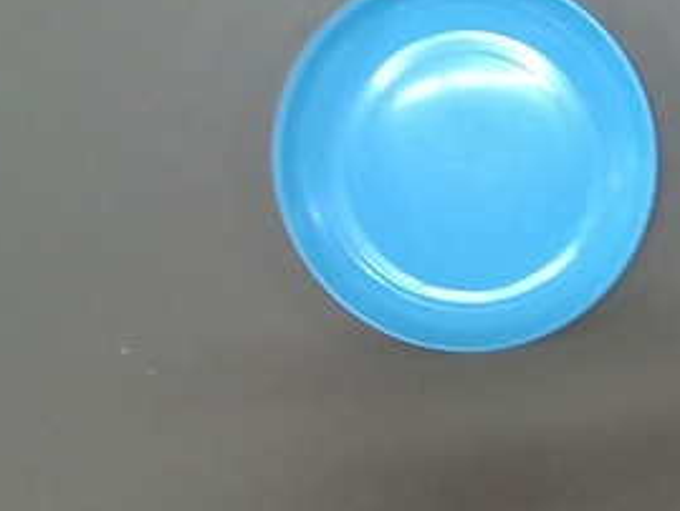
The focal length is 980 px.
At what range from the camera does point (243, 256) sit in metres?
0.560

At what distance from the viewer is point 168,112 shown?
55.8 cm

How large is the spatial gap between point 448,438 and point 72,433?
0.216 meters

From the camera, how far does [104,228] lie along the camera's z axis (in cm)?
57.4

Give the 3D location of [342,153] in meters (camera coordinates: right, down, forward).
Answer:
(0.003, -0.054, 0.531)

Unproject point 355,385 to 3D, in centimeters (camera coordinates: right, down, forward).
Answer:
(0.9, 7.3, 55.8)

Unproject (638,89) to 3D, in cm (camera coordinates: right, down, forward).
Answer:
(14.9, -8.4, 47.9)

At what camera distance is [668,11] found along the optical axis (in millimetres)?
497

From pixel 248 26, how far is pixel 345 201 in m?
0.105

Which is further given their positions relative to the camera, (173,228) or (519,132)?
(173,228)

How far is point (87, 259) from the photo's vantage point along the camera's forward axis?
57.8 cm

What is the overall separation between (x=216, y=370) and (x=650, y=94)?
285mm

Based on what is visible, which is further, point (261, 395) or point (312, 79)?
point (261, 395)

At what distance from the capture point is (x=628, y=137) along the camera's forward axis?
0.495 meters

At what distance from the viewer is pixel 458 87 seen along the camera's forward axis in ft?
1.699

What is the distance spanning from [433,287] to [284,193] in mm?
92

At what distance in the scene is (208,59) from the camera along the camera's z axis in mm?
549

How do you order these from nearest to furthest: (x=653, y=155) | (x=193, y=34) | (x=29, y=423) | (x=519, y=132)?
(x=653, y=155), (x=519, y=132), (x=193, y=34), (x=29, y=423)

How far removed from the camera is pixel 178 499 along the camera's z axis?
588mm

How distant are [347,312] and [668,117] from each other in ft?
0.672

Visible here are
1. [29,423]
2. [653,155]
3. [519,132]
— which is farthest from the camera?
[29,423]

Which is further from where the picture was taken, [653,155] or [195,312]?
[195,312]

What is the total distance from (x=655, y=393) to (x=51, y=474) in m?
0.350
